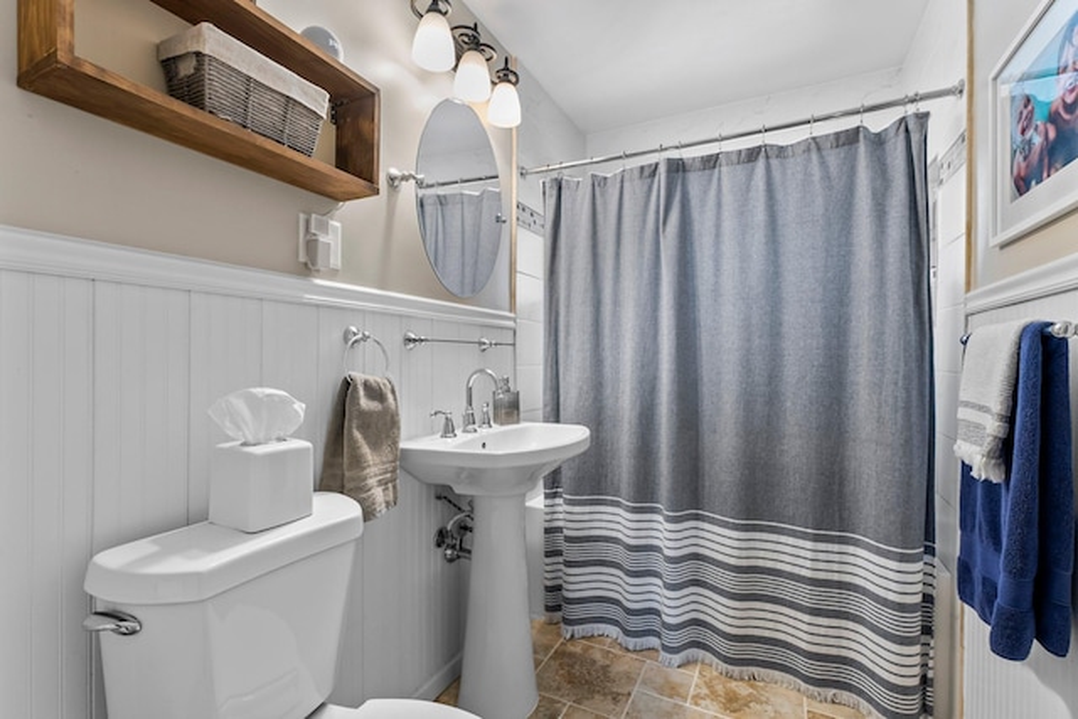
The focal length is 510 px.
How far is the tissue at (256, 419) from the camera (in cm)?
90.3
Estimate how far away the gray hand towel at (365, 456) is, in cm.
125.0
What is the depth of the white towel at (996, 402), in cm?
98.7
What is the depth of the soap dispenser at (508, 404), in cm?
185.4
